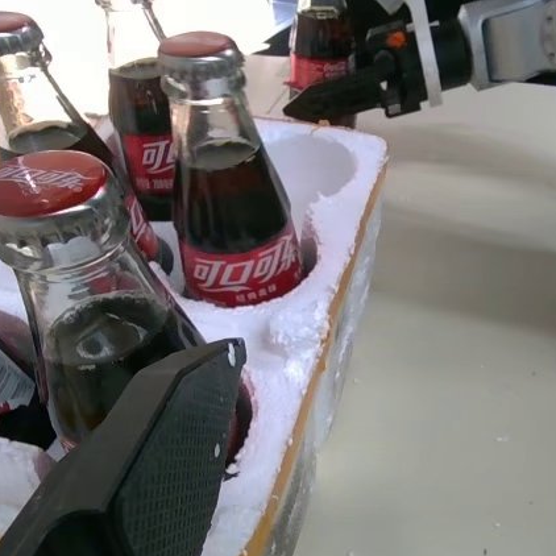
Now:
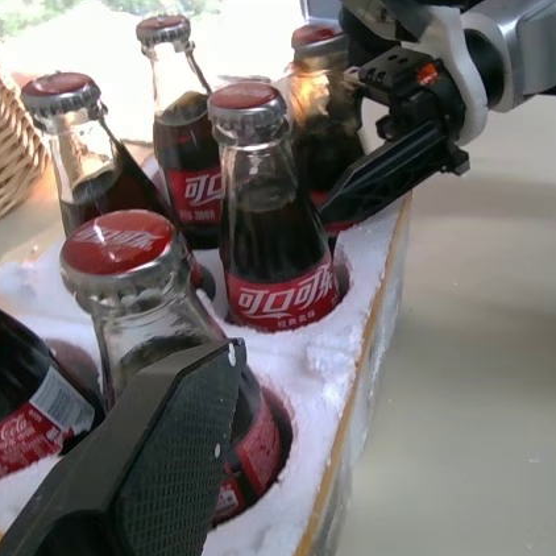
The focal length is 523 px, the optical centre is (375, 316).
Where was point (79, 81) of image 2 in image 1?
[18, 20]
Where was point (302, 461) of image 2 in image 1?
[262, 440]
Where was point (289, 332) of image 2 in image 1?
[250, 307]
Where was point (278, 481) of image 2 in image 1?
[235, 461]
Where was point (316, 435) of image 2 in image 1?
[278, 413]
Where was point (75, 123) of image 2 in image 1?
[13, 68]
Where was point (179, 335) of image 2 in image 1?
[127, 300]
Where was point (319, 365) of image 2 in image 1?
[282, 339]
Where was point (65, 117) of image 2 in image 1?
[1, 61]
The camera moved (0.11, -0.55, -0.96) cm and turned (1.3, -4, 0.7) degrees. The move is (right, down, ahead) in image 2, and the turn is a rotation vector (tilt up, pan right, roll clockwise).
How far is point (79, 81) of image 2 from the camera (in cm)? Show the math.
In image 1: (18, 20)
Lens distortion: too large to triangulate
Depth by eye ≈ 20.2 cm
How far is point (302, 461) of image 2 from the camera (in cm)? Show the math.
In image 1: (262, 440)
Lens distortion: small
Corrected for the turn = (262, 440) rotated by (-1.3, 4, -0.7) degrees = (301, 452)
Disparity in y = 452 − 461 = -9 px, too small to triangulate
Depth by eye ≈ 16.6 cm
